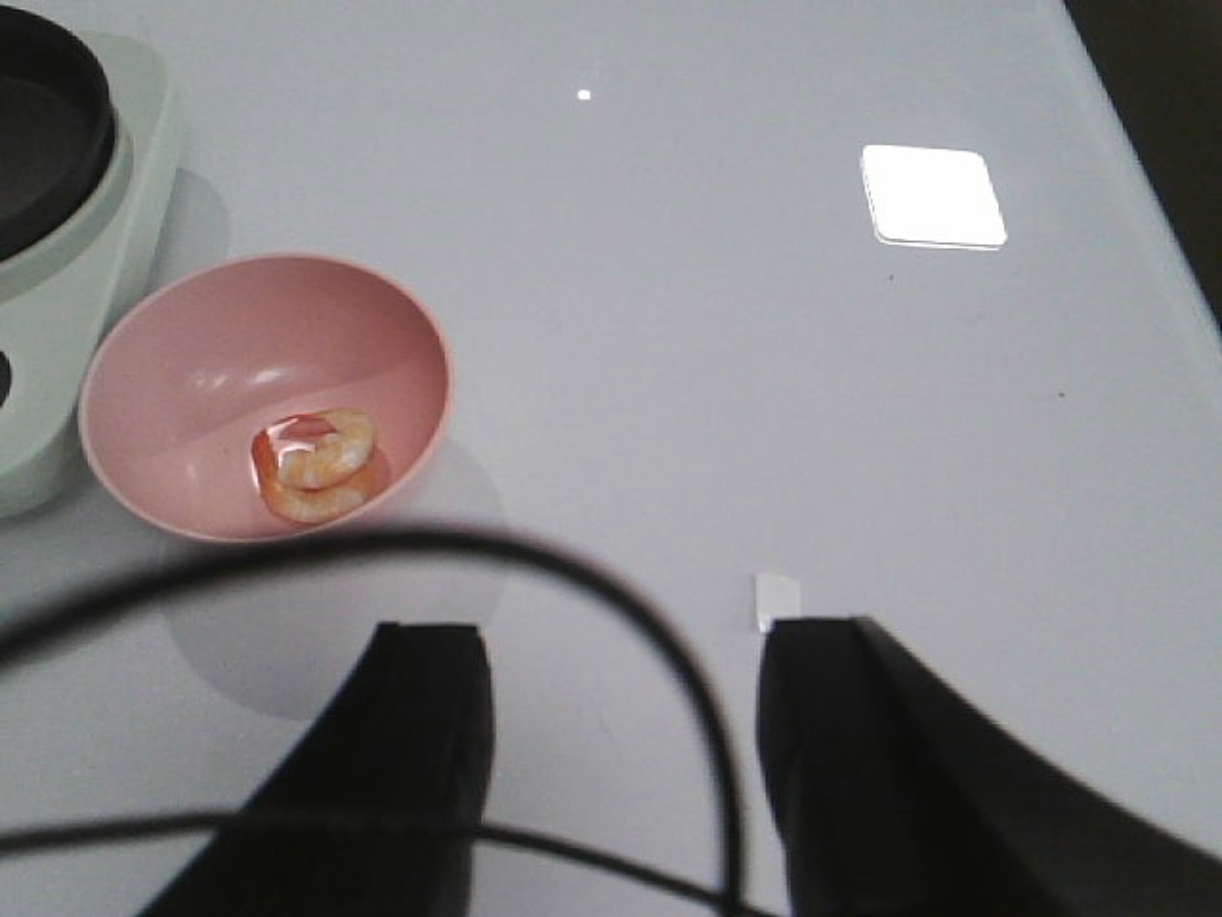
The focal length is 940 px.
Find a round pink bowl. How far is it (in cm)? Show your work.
Location: (252, 342)
Opposite edges: (236, 260), (293, 533)
Apparent size = √((293 − 236)² + (533 − 260)²) = 279 px
Actual size ≈ 11.4 cm
Depth = focal length × actual size / apparent size = 940 × 11.4 / 279 = 38.4 cm
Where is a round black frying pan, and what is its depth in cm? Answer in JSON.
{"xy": [58, 115], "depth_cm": 42.6}
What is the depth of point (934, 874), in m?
0.07
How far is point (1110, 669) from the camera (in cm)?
38.7
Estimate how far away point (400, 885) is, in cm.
7.2
